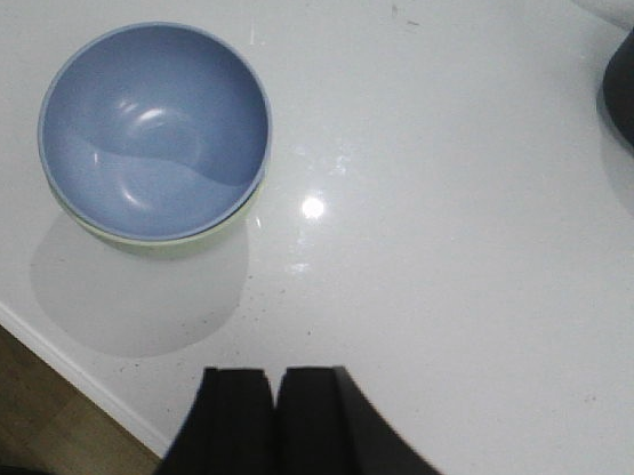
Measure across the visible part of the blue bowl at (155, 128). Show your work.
True size: about 13.2 cm
Edge pixels: (39, 133), (269, 133)
Apparent size = 269 - 39 = 230 px
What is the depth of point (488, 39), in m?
0.49
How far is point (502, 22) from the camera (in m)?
0.50
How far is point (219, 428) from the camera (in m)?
0.09
